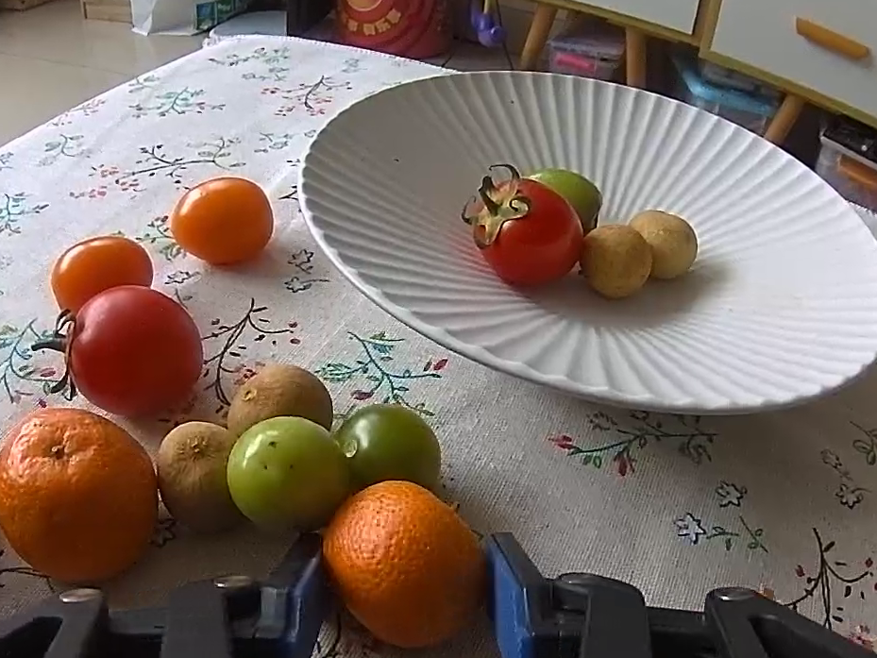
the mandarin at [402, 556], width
0.035 metres
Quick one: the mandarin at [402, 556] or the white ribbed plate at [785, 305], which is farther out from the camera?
The white ribbed plate
